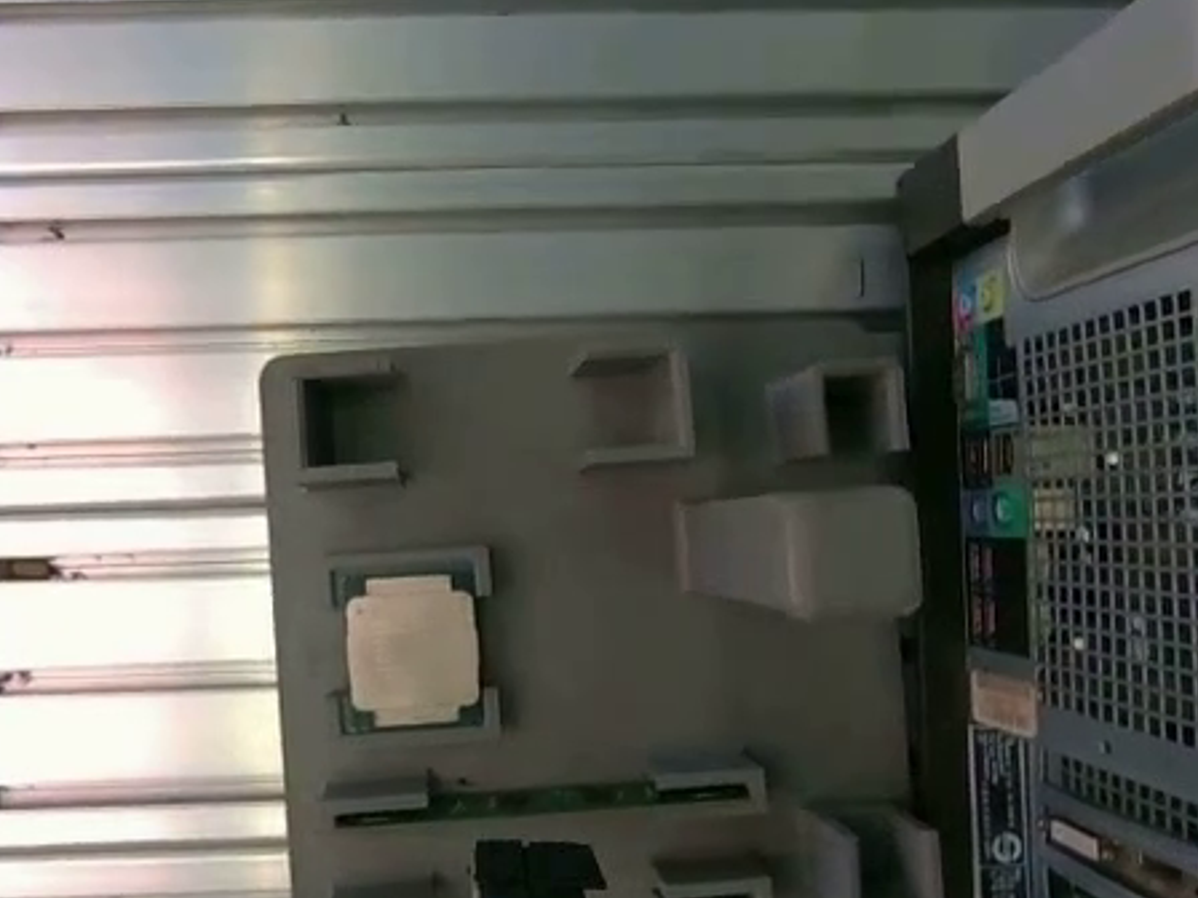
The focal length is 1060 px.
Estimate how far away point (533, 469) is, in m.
0.37
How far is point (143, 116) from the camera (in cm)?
37.7
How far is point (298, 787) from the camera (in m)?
0.36
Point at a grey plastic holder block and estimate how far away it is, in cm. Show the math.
Pixel: (835, 407)
Opposite edges: (772, 414), (905, 403)
Apparent span = √((905 - 772)² + (414 - 403)²) = 133 px
Physical span ≈ 4.3 cm
Depth = focal length × physical span / apparent span = 1060 × 4.3 / 133 = 34.3 cm
